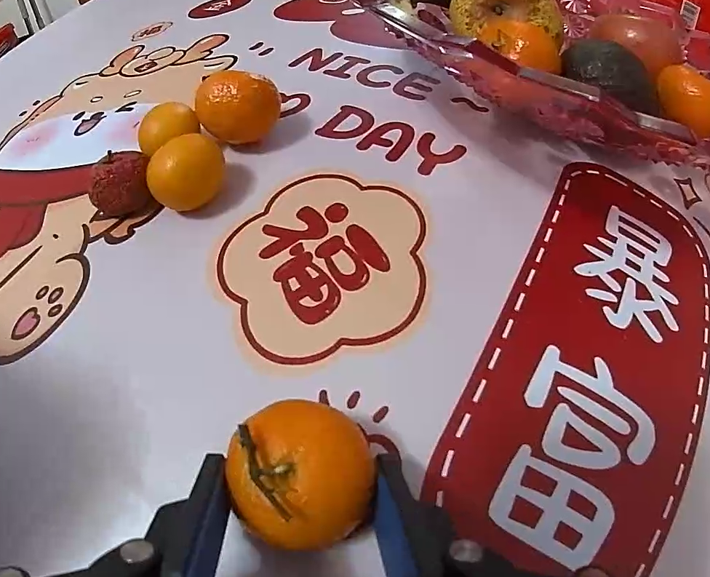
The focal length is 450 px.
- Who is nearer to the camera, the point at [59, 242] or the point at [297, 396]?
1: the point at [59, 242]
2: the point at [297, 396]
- 2
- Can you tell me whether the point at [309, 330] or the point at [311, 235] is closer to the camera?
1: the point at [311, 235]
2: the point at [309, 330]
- 2
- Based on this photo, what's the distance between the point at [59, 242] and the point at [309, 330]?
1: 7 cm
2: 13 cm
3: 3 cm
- 2
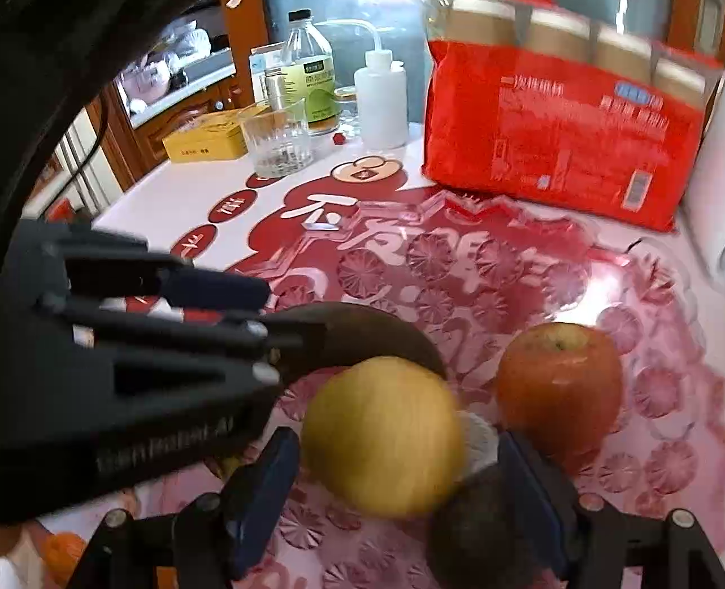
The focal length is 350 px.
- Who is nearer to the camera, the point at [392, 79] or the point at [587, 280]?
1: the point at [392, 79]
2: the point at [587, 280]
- 2
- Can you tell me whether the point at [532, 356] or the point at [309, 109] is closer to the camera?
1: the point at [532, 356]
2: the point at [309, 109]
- 1
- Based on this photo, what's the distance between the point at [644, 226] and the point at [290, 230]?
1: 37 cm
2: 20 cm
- 1
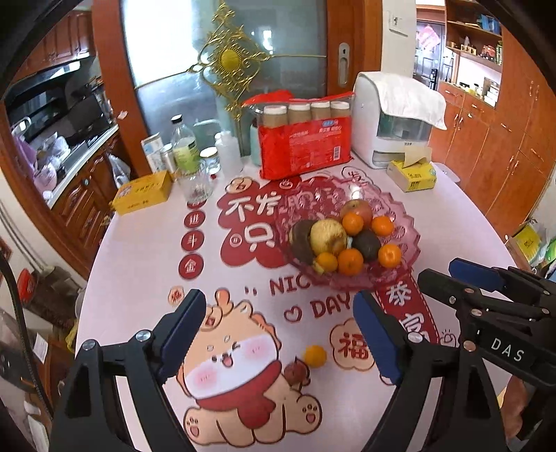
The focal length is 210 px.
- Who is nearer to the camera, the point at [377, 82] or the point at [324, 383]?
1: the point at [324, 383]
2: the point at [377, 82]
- 1
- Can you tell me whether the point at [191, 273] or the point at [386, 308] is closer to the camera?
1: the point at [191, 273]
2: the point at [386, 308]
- 2
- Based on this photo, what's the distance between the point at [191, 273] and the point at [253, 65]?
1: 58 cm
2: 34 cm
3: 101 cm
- 1
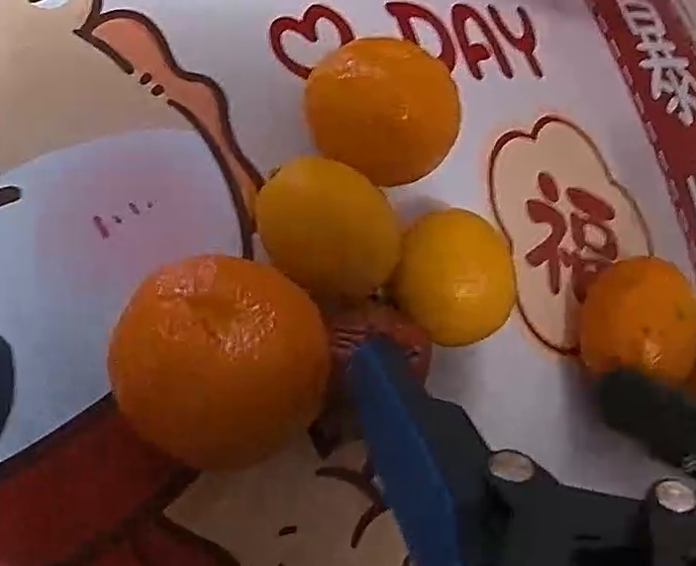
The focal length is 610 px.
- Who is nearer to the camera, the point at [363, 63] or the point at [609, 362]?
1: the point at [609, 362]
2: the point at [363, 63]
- 2
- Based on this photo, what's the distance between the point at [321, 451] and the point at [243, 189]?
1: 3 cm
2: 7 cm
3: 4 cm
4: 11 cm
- 2
